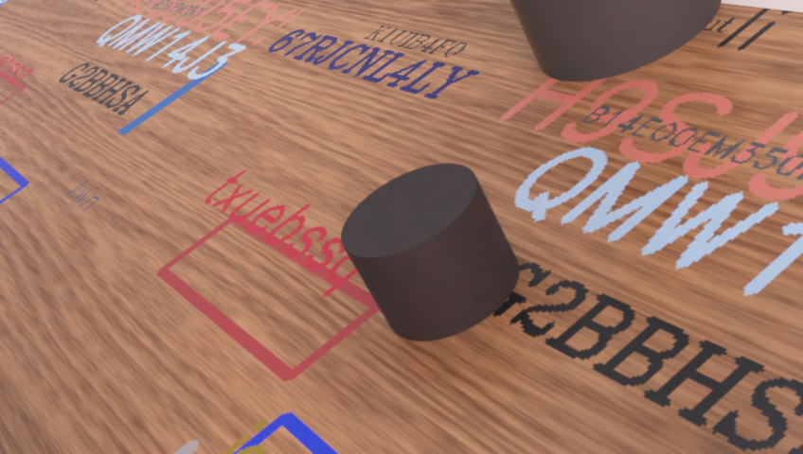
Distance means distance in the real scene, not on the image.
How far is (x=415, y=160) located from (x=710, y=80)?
0.301ft

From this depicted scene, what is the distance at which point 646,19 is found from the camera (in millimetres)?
343

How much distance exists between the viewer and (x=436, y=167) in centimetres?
29.7

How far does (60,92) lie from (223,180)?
217 mm

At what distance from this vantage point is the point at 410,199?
0.951 ft

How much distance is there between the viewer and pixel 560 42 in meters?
0.35

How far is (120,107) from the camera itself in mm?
537

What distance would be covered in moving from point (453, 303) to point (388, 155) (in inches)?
4.22

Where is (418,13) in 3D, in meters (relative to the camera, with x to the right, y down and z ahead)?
(0.006, -0.083, 0.467)

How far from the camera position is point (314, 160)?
399 mm

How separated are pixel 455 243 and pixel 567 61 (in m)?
0.11

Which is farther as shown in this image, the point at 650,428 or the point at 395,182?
the point at 395,182

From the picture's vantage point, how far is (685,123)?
31.5cm

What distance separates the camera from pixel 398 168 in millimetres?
367

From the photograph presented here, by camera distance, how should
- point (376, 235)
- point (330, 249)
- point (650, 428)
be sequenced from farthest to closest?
point (330, 249) > point (376, 235) > point (650, 428)

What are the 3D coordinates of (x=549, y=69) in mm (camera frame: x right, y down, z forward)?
(46, -49, 368)

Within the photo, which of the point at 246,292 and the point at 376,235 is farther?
the point at 246,292

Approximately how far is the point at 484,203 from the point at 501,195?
45mm

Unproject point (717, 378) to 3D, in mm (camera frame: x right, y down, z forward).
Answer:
(62, 30, 234)

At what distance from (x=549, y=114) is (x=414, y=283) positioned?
0.319 ft

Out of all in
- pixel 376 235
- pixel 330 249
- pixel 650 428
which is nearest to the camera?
pixel 650 428

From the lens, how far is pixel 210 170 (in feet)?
1.42

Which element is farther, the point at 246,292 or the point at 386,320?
the point at 246,292
